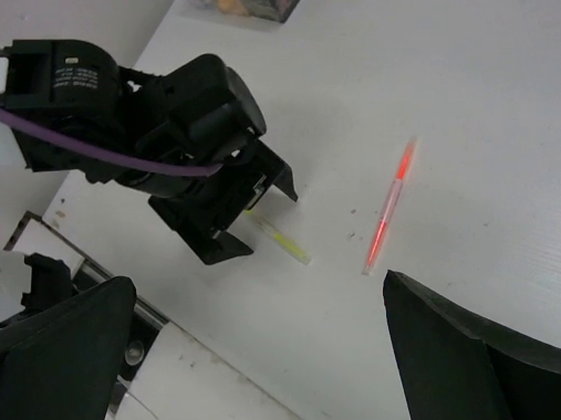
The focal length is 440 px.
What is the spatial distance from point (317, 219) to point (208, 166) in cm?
18.5

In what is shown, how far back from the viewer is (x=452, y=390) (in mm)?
93

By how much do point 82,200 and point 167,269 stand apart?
9.77 inches

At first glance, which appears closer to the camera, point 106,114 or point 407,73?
point 106,114

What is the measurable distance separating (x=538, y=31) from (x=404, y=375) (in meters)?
0.452

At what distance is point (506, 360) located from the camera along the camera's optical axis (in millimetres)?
74

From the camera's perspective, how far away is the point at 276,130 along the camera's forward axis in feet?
1.843

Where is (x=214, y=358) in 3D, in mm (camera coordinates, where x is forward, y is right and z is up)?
(472, -73, -163)

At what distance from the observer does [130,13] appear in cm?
78.8

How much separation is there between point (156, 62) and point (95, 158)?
533mm

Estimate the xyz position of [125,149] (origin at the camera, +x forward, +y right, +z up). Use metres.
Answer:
(0.291, -0.104, 0.040)

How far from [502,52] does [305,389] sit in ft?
1.294

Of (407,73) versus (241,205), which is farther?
(407,73)

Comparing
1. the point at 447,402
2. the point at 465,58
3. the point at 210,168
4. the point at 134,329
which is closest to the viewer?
the point at 447,402

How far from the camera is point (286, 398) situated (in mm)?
418

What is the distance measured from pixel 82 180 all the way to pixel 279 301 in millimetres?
447

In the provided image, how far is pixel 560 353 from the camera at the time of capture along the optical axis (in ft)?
0.262

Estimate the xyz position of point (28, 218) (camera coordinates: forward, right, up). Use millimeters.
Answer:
(757, -445, -15)

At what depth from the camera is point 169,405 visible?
474mm

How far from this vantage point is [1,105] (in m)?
0.253

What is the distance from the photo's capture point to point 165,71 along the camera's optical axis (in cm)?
73.5

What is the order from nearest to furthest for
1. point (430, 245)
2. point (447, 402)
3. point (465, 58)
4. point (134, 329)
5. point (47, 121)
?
1. point (447, 402)
2. point (47, 121)
3. point (430, 245)
4. point (465, 58)
5. point (134, 329)
